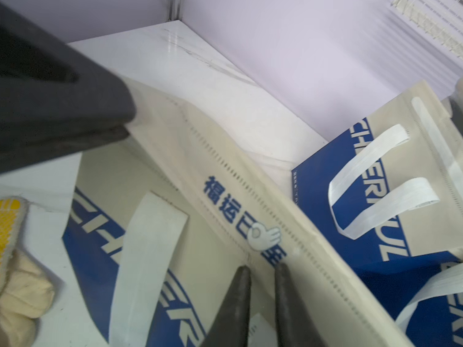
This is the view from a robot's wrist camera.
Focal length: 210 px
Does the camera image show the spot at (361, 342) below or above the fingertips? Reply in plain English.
The spot at (361, 342) appears below the fingertips in the camera image.
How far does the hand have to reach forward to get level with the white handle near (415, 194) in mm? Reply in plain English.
Only counting the approach direction, the white handle near (415, 194) is forward of the fingertip plane by 110 mm.
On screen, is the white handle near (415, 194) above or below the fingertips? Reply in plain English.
The white handle near (415, 194) appears above the fingertips in the photo.
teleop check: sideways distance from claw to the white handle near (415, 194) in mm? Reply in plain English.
To line the gripper up with the white handle near (415, 194), it needs to move 154 mm right.
